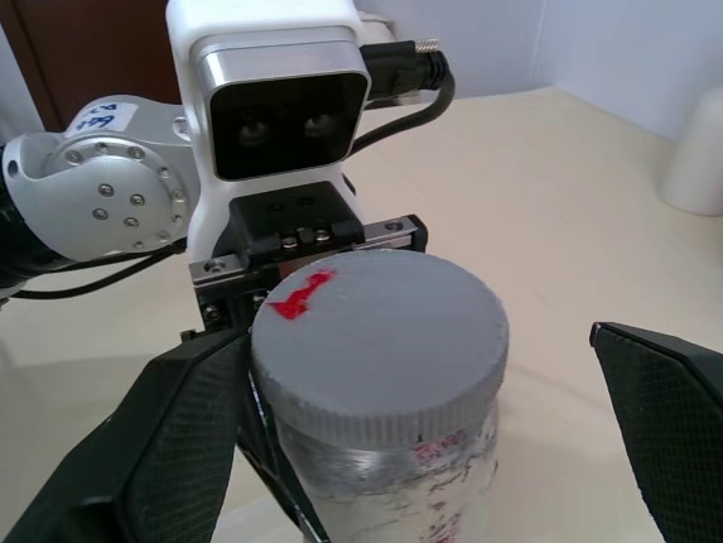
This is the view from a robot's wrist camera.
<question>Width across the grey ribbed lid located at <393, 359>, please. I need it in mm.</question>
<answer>Looks like 46 millimeters.</answer>
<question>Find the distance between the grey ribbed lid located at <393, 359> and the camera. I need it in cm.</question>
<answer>The depth is 8.8 centimeters.</answer>
